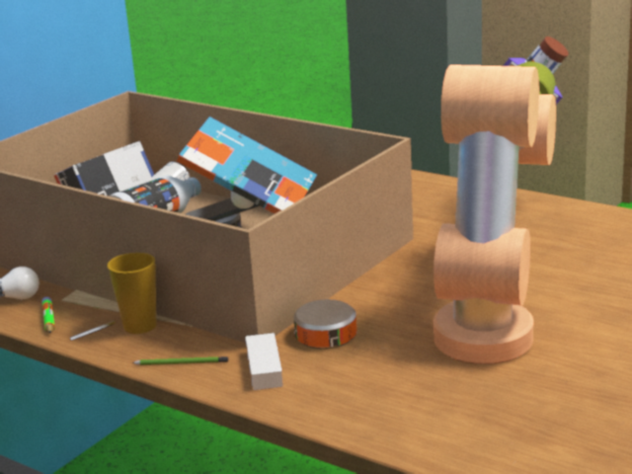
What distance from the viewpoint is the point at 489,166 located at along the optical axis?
4.812ft

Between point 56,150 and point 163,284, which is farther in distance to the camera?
point 56,150

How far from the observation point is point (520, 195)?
6.623 ft

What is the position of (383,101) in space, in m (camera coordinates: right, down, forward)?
(0.170, -0.341, 2.951)

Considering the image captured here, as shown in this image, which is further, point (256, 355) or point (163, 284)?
point (163, 284)

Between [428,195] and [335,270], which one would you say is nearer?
[335,270]

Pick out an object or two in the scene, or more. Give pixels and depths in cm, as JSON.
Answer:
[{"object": "pen", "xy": [182, 360], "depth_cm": 155.5}, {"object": "cup", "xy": [134, 290], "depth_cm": 160.8}]

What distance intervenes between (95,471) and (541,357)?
1.312 metres

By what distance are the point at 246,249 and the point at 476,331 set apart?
1.038ft

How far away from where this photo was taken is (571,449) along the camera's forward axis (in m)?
1.327

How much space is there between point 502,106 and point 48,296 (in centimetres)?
75.3

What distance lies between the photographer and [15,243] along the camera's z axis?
1.830 meters

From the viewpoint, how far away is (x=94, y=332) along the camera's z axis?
5.434 feet

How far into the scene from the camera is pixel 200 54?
18.457 ft

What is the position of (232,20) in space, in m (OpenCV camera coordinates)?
(-0.442, -1.149, 6.232)

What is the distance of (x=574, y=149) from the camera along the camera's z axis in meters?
3.373

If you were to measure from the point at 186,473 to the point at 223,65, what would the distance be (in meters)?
3.203

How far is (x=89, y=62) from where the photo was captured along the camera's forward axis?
2.391 metres
